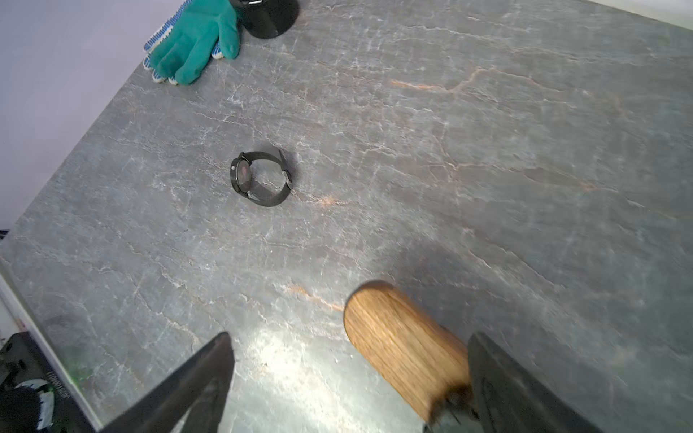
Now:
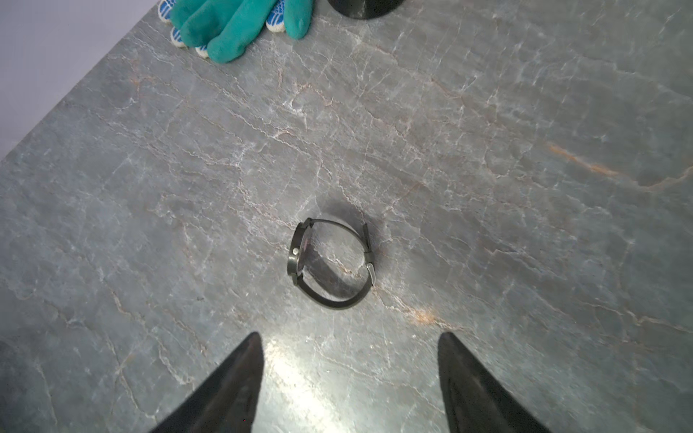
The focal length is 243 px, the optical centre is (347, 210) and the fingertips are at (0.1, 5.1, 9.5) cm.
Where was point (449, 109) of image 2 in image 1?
[329, 76]
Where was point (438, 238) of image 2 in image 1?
[331, 152]
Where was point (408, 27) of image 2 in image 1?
[299, 36]
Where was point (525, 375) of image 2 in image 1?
[393, 218]
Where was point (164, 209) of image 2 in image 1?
[157, 182]
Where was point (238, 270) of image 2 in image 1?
[208, 206]
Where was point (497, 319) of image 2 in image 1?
[371, 190]
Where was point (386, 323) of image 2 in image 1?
[304, 211]
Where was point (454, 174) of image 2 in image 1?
[336, 112]
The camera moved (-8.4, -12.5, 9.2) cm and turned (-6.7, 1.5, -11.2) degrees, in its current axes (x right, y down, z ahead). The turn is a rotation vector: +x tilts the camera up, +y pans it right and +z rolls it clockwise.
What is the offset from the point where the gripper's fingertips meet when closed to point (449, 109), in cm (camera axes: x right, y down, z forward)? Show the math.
In image 1: (329, 76)
Lens distortion: small
Without the rotation = (329, 76) rotated by (6.7, -1.5, 11.2) degrees = (352, 35)
Disparity in x = 352 - 449 = -97 px
Pixels from centre = 352 - 347 = 5 px
Depth = (focal length * move right - pixels from centre * move ahead) / disparity = (243 * (-8.4) - 5 * 9.2) / (-97) = (-2041.2 - 46) / (-97) = -2087.2 / (-97) = 21.5 cm
Right of the camera ≈ 9.0 cm
Down from the camera ≈ -8.4 cm
Offset = (right, down, depth) - fingertips = (9.0, -8.4, 21.5) - (0.1, 5.1, 9.5) = (8.9, -13.5, 12.0) cm
Between the fingers? no
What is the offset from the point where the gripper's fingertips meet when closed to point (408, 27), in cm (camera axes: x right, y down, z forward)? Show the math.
In image 1: (299, 36)
Lens distortion: small
Without the rotation = (299, 36) rotated by (6.7, -1.5, 11.2) degrees = (329, -19)
Disparity in x = 329 - 408 = -79 px
Pixels from centre = 329 - 347 = -18 px
Depth = (focal length * move right - pixels from centre * move ahead) / disparity = (243 * (-8.4) - (-18) * 9.2) / (-79) = (-2041.2 - (-165.6)) / (-79) = -1875.6 / (-79) = 23.7 cm
Right of the camera ≈ 5.8 cm
Down from the camera ≈ -16.6 cm
Offset = (right, down, depth) - fingertips = (5.8, -16.6, 23.7) - (0.1, 5.1, 9.5) = (5.7, -21.7, 14.2) cm
Between the fingers? no
